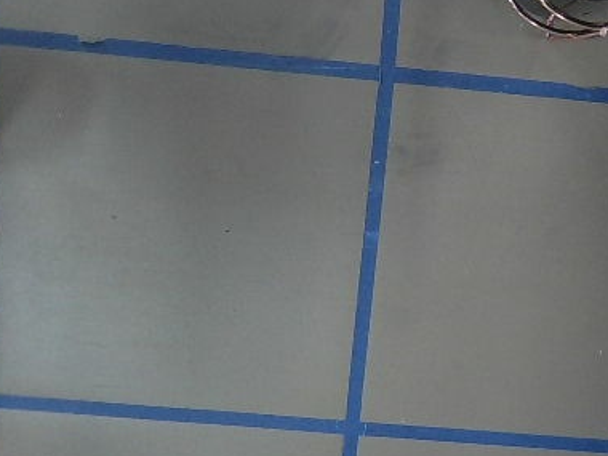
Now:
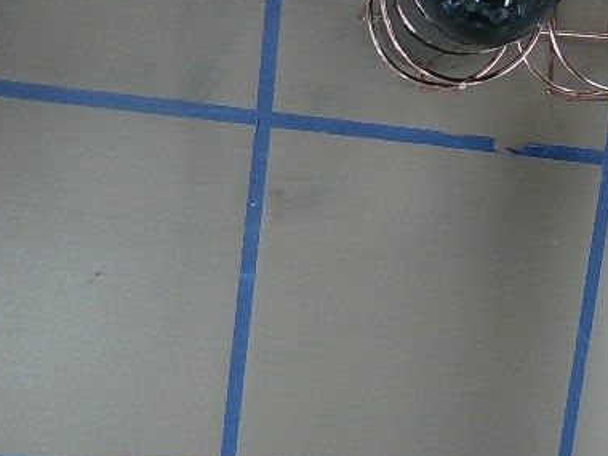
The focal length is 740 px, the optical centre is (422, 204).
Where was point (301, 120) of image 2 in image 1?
[425, 75]
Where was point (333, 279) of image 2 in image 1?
[457, 238]
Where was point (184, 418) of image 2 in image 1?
[311, 374]
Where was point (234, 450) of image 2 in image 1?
[359, 406]
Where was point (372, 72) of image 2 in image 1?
[497, 23]
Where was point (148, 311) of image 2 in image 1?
[275, 268]
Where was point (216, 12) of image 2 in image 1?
out of view
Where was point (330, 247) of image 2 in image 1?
[454, 205]
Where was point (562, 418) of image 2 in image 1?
out of view
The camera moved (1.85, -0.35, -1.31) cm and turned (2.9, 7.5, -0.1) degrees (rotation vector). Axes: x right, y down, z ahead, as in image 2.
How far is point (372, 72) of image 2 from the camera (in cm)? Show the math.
Match in image 1: (497, 23)
Lens distortion: small
With the camera's turn undone = (497, 23) rotated by (-2.9, -7.5, 0.1) degrees = (400, 63)
Disparity in x = 400 - 372 = 28 px
Pixels from centre = 400 - 422 = -22 px
Depth = (focal length * move right - pixels from centre * move ahead) / disparity = (740 * 1.85 - (-22) * (-1.31)) / 28 = (1369 - 28.82) / 28 = 1340.18 / 28 = 47.9 cm
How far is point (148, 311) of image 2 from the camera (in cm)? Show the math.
Match in image 1: (275, 268)
Lens distortion: small
With the camera's turn undone = (275, 268) rotated by (-2.9, -7.5, 0.1) degrees = (170, 309)
Disparity in x = 170 - 148 = 22 px
Pixels from centre = 170 - 422 = -252 px
Depth = (focal length * move right - pixels from centre * move ahead) / disparity = (740 * 1.85 - (-252) * (-1.31)) / 22 = (1369 - 330.12) / 22 = 1038.88 / 22 = 47.2 cm
